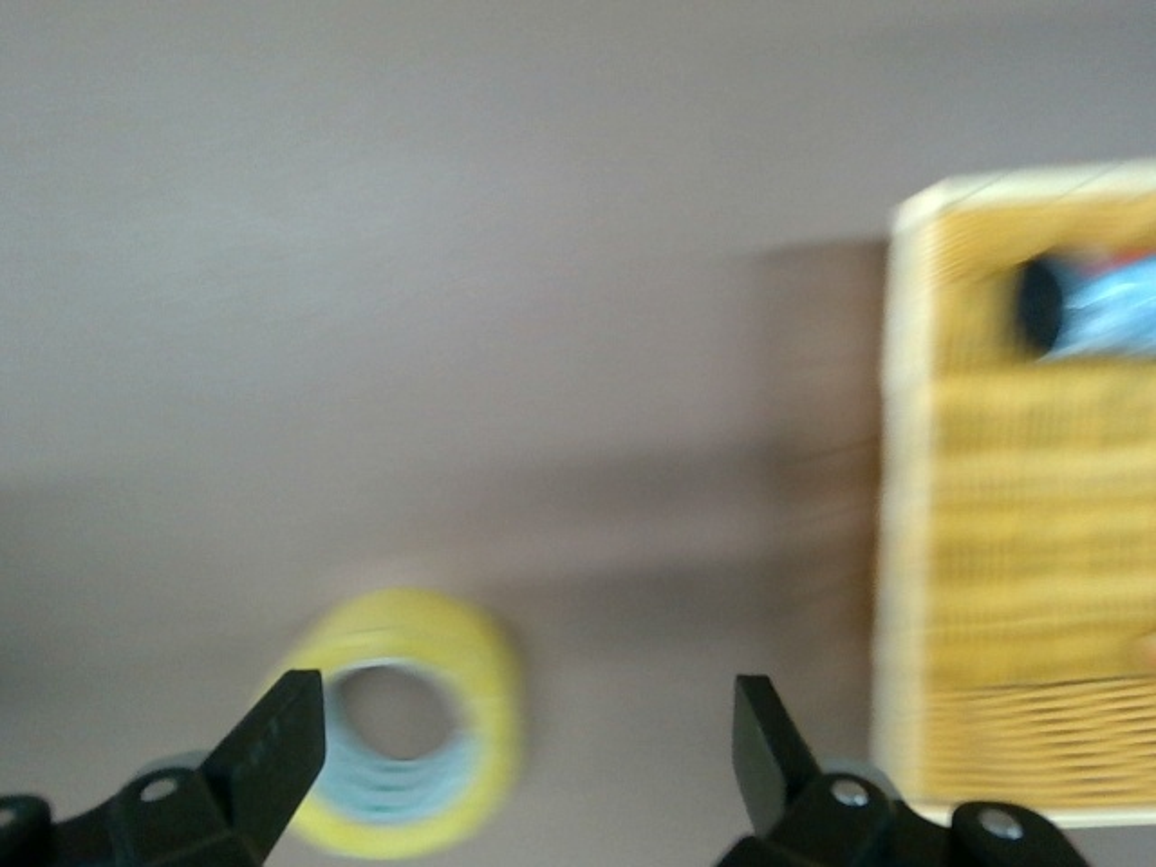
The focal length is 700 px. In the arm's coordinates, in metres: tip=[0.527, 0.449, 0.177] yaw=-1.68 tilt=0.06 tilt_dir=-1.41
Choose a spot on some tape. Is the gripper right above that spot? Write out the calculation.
Tape: pixel (374, 804)
Going straight down, the gripper lands at: (536, 520)
Gap right in the image ≈ -0.077 m
Gap up in the image ≈ -0.124 m
Image right, in the arm's axes = (cos(yaw), sin(yaw)) = (cos(-1.68), sin(-1.68)) = (-0.109, -0.994)
Image up, in the arm's axes = (-sin(yaw), cos(yaw)) = (0.994, -0.109)
Move = gap right × image right + gap up × image up = -0.077 × (-0.109, -0.994) + (-0.124) × (0.994, -0.109) = (-0.115, 0.090) m
New position = tip + move = (0.527, 0.449) + (-0.115, 0.090) = (0.412, 0.539) m
Length of the move = √((-0.115)² + 0.090²) = 0.146 m
Lined up (within 0.02 m)? 0.146 ≥ 0.02, so no
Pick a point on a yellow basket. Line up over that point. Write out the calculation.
Yellow basket: pixel (1017, 615)
Going straight down, the gripper lands at: (536, 520)
Gap right in the image ≈ 0.250 m
Gap up in the image ≈ -0.056 m
Image right, in the arm's axes = (cos(yaw), sin(yaw)) = (cos(-1.68), sin(-1.68)) = (-0.109, -0.994)
Image up, in the arm's axes = (-sin(yaw), cos(yaw)) = (0.994, -0.109)
Move = gap right × image right + gap up × image up = 0.250 × (-0.109, -0.994) + (-0.056) × (0.994, -0.109) = (-0.083, -0.242) m
New position = tip + move = (0.527, 0.449) + (-0.083, -0.242) = (0.444, 0.207) m
Length of the move = √((-0.083)² + (-0.242)²) = 0.256 m
Lined up already (within 0.02 m)? 0.256 ≥ 0.02, so no
